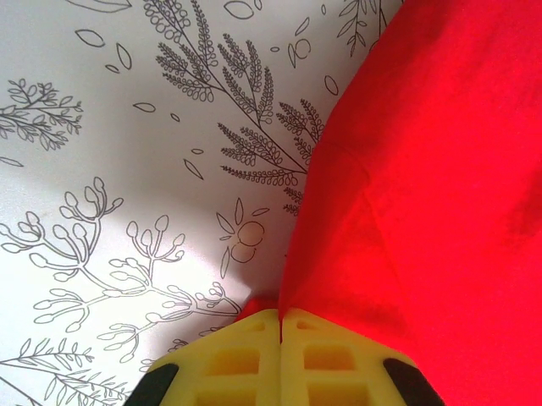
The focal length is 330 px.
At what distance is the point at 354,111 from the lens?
12.2 centimetres

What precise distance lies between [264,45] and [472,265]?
145 mm

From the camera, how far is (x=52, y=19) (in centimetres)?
8.3

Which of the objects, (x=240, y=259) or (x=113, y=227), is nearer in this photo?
(x=113, y=227)

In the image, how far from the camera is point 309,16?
0.347 feet

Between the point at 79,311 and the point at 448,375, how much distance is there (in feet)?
0.615

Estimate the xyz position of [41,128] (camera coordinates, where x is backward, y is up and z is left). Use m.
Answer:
(-0.090, 0.021, 0.064)

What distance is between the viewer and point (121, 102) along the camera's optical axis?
95mm

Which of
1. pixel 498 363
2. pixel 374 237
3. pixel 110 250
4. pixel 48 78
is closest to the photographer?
pixel 48 78

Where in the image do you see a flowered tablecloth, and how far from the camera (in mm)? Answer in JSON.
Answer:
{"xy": [127, 127], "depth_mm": 97}

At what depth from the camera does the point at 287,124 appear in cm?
11.6

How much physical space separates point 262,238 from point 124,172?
54 mm

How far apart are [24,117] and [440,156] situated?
148mm

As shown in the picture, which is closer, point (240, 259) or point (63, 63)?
point (63, 63)

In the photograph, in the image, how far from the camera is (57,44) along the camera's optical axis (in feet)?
0.278

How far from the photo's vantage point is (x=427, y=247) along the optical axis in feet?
0.501

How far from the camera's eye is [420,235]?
0.490 feet

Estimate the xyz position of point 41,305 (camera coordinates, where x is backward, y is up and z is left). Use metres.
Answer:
(-0.106, -0.033, 0.075)

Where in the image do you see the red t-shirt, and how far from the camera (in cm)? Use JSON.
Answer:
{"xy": [423, 186], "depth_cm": 14.2}
